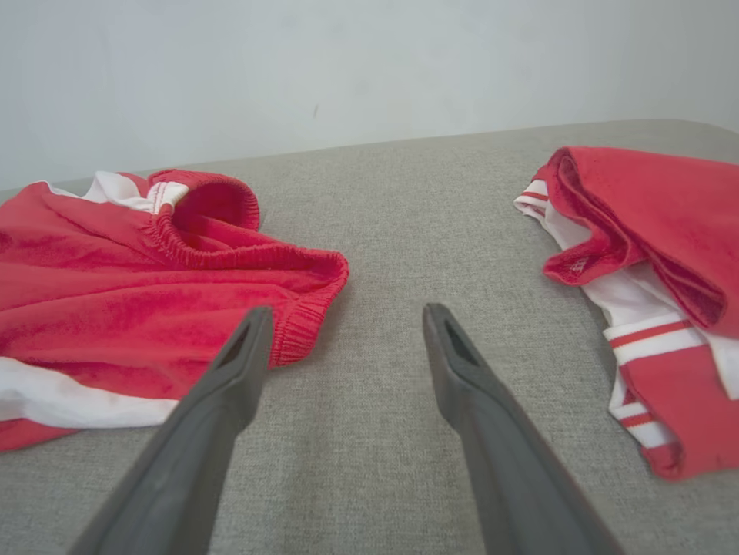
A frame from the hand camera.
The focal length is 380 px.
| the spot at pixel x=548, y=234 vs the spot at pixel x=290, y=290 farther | The spot at pixel x=548, y=234 |
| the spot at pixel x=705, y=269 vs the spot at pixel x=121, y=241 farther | The spot at pixel x=121, y=241 |
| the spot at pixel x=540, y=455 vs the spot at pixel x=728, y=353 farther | The spot at pixel x=728, y=353 |
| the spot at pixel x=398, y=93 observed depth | 51 centimetres |
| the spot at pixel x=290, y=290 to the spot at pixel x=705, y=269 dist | 18 centimetres |
